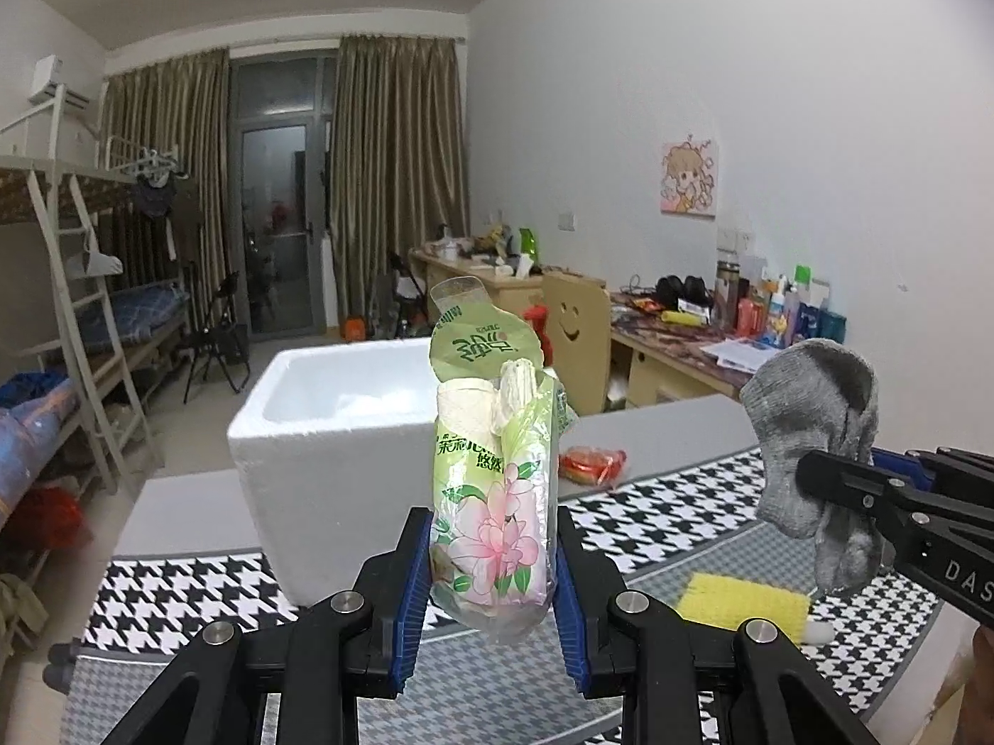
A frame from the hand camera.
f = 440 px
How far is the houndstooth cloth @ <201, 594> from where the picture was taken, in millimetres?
289 mm
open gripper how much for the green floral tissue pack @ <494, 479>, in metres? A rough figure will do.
0.03 m
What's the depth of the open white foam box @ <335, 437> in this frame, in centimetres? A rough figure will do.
24 cm
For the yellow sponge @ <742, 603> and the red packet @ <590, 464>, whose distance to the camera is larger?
the red packet
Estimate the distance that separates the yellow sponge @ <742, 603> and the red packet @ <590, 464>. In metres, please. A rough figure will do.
0.23 m
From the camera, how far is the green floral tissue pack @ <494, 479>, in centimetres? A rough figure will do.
11 cm
